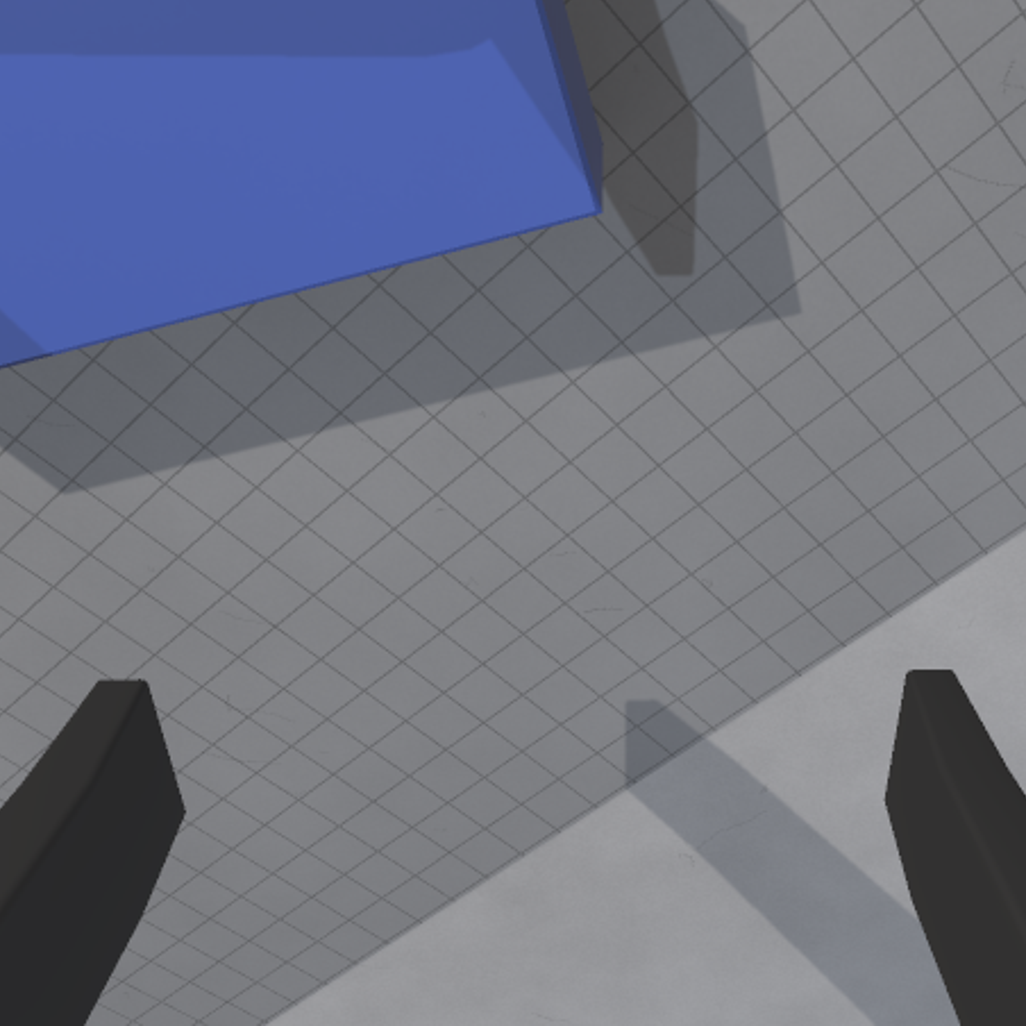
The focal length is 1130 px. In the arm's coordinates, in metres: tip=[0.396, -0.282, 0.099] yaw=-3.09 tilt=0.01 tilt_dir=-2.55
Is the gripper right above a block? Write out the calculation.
Block: pixel (239, 128)
Spot straight below the gripper: (556, 466)
Gap right in the picture ≈ -0.034 m
Gap up in the picture ≈ 0.066 m
Picture right, in the arm's axes = (cos(yaw), sin(yaw)) = (cos(-3.09), sin(-3.09)) = (-0.999, -0.052)
Picture up, in the arm's axes = (-sin(yaw), cos(yaw)) = (0.052, -0.999)
Move = gap right * picture right + gap up * picture up = -0.034 * (-0.999, -0.052) + 0.066 * (0.052, -0.999) = (0.037, -0.064) m
Target = tip + move = (0.396, -0.282) + (0.037, -0.064) = (0.433, -0.346) m
Length of the move = sqrt(0.037^2 + (-0.064)^2) = 0.074 m
Lined up (within 0.02 m)? 0.074 >= 0.02, so no
